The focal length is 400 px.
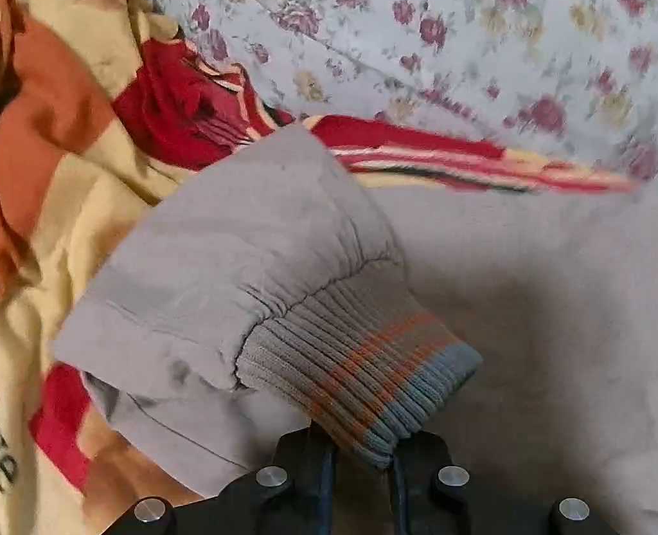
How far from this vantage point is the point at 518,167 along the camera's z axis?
232mm

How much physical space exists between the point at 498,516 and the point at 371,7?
0.292 metres

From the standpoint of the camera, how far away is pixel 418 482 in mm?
76

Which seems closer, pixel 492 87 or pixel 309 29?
pixel 492 87

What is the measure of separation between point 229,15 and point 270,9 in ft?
0.129

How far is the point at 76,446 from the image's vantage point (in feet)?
0.441

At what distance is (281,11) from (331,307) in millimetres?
257

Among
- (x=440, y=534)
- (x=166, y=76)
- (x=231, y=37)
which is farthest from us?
(x=231, y=37)

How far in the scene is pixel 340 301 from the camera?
0.114 metres

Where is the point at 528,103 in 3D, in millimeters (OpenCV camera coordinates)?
(128, -112, 222)

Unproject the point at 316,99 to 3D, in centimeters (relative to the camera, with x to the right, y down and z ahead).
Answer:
(-1.1, -12.7, 28.1)

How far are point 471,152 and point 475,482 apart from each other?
21.8cm

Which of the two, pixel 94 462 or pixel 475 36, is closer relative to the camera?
pixel 94 462

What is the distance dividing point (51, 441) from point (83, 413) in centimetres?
2.3

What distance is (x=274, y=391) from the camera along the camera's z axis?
9.7 centimetres

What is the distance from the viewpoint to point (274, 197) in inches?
5.48

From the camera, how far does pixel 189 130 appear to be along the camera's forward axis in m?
0.247

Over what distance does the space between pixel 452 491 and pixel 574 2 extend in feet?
0.952

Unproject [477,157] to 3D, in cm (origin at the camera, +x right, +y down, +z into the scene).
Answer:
(9.5, -7.3, 23.8)

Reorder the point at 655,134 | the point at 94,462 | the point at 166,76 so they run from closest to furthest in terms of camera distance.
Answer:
the point at 94,462
the point at 655,134
the point at 166,76

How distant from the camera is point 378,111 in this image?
10.55 inches

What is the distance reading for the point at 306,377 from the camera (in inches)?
3.88
